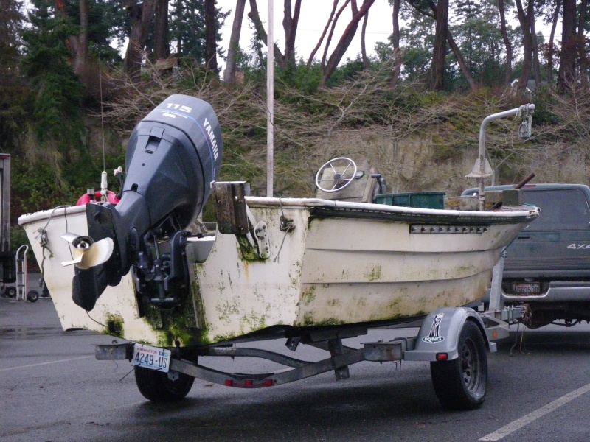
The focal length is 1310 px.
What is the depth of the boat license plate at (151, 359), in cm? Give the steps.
Endpoints: (133, 354), (170, 361)
Actual size ≈ 26.3 cm
Size in pixels = √((170 − 133)² + (361 − 354)²) = 38 px
Depth = focal length × actual size ÷ size in pixels = 1310 × 26.3 ÷ 38 = 906.7 cm
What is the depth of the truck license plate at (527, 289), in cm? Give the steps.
Endpoints: (511, 288), (540, 288)
Actual size ≈ 31.7 cm
Size in pixels = 540 − 511 = 29 px
Depth = focal length × actual size ÷ size in pixels = 1310 × 31.7 ÷ 29 = 1432.0 cm
